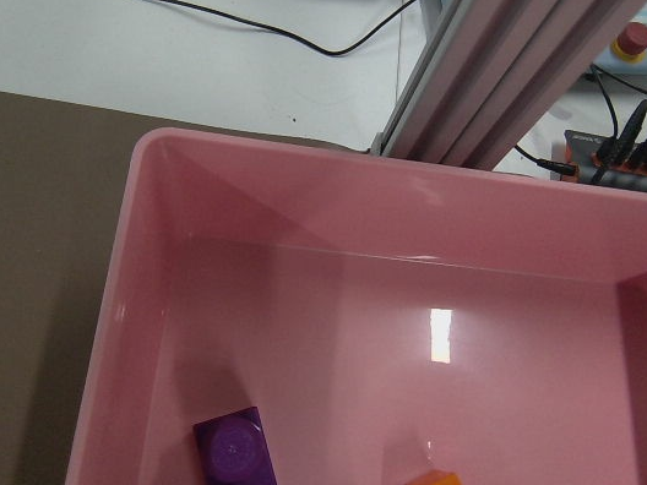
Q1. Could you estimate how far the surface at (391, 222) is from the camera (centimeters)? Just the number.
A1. 30.7

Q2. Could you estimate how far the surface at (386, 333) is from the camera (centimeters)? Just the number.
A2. 33.2

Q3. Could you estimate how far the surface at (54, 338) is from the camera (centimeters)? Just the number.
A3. 30.6

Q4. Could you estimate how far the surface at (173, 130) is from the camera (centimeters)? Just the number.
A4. 24.7

